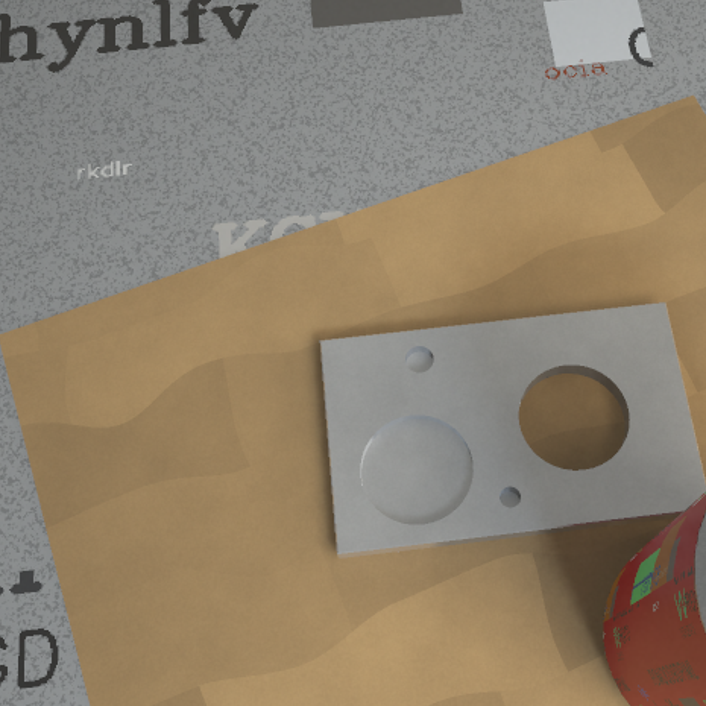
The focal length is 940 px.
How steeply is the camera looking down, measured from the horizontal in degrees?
About 68 deg.
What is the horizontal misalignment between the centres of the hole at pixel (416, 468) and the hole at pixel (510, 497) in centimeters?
About 3.1 centimetres.
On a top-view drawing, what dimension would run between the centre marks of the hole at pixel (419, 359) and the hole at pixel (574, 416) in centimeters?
About 5.5 centimetres.
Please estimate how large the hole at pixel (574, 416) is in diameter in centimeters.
About 3.7 centimetres.
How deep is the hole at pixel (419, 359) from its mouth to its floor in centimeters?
About 0.5 centimetres.
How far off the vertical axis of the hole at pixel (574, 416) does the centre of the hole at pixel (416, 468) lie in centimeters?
About 5.5 centimetres.
